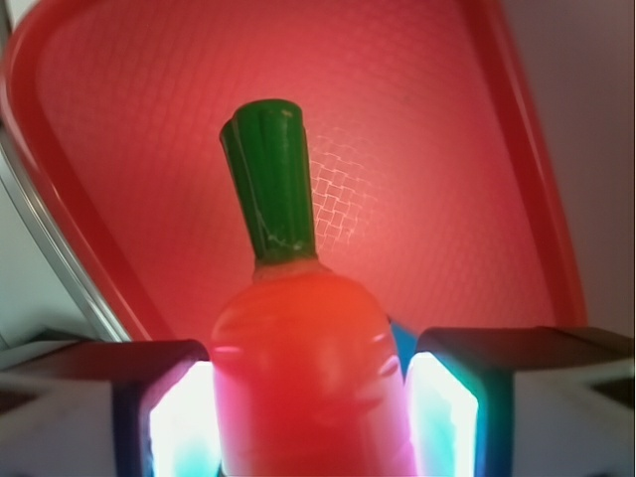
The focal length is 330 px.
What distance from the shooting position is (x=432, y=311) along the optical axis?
0.255 metres

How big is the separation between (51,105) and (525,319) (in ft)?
1.258

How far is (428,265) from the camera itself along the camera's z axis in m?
0.245

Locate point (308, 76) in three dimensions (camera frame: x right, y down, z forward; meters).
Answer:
(0.004, -0.107, 0.207)

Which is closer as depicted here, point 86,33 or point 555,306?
point 86,33

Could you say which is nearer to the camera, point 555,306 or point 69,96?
point 69,96

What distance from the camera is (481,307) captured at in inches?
10.22

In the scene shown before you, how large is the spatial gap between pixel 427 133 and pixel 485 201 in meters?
0.068

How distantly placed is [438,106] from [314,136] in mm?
89

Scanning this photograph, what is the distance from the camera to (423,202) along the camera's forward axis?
23.4 cm

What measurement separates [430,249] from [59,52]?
0.917 feet

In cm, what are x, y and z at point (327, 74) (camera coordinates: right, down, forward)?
(1.6, -10.9, 20.9)

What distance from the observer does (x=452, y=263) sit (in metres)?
0.248

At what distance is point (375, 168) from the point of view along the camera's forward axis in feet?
0.738

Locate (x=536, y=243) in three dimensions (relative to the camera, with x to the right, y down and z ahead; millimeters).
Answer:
(187, 1, 252)

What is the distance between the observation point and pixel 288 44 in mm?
202

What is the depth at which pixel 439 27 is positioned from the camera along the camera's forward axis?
20.7 centimetres

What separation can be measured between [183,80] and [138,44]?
0.034 metres

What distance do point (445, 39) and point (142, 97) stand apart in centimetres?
20.1

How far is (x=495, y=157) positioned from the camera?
0.231m
